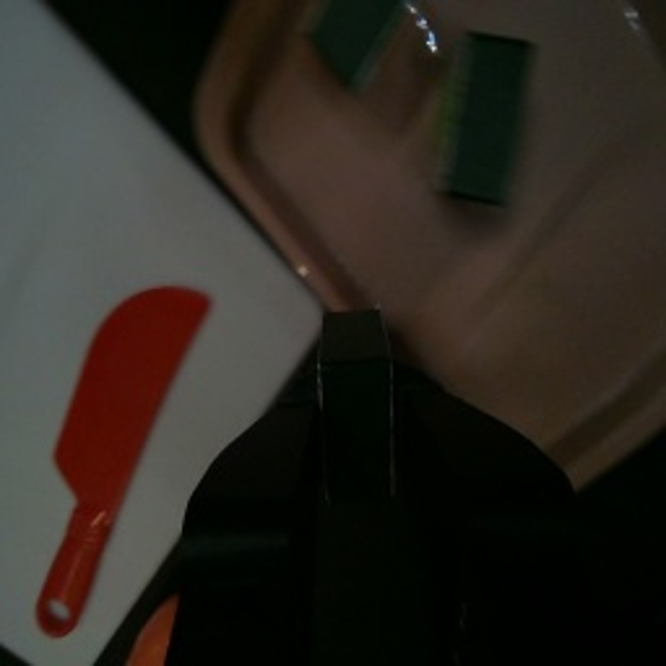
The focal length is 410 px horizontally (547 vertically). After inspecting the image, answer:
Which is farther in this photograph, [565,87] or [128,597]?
[128,597]

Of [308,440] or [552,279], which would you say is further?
[552,279]

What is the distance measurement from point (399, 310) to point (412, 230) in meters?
0.027

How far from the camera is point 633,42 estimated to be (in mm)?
142

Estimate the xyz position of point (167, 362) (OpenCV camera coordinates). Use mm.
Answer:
(-82, 11, 198)

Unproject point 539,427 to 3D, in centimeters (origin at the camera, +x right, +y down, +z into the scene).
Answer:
(9.4, 3.2, 18.6)

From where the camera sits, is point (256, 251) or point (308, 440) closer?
point (308, 440)

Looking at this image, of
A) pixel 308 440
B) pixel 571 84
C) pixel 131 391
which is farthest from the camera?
pixel 131 391

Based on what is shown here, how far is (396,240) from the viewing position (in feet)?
0.558

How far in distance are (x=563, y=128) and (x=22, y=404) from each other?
0.900 ft

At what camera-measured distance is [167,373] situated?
0.654ft

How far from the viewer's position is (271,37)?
0.492ft

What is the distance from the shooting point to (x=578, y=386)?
17.9 centimetres

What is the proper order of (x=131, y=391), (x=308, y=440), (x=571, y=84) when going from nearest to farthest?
(x=308, y=440) → (x=571, y=84) → (x=131, y=391)

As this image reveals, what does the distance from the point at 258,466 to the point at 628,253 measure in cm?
16.4

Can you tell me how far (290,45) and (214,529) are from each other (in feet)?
0.441

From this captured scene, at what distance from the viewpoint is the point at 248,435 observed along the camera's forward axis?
0.095 m

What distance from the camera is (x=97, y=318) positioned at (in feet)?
0.636

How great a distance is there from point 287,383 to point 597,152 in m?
0.148

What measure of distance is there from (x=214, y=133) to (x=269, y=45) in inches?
1.26

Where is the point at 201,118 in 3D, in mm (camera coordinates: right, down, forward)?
(-51, -62, 155)

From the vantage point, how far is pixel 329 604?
9.24 inches

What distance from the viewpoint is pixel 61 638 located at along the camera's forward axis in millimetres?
262
